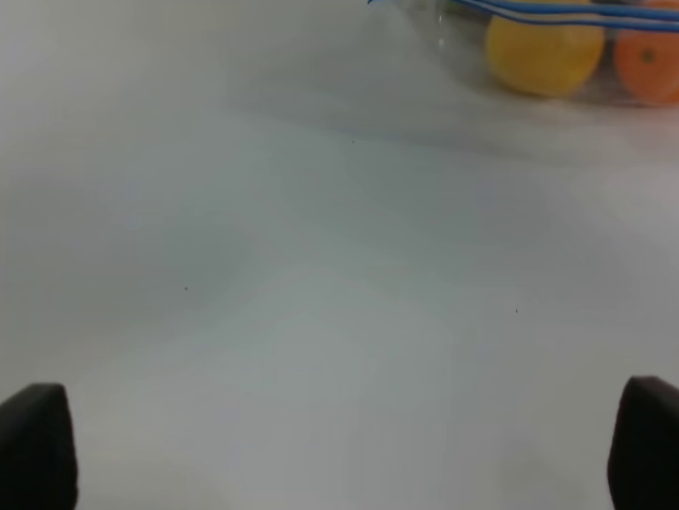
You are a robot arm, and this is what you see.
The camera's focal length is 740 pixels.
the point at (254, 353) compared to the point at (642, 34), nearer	The point at (254, 353)
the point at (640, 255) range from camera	46.5 centimeters
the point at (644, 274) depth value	45.7 centimeters
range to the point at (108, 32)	57.6 centimeters
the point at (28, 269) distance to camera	44.1 centimeters
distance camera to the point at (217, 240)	46.0 centimeters
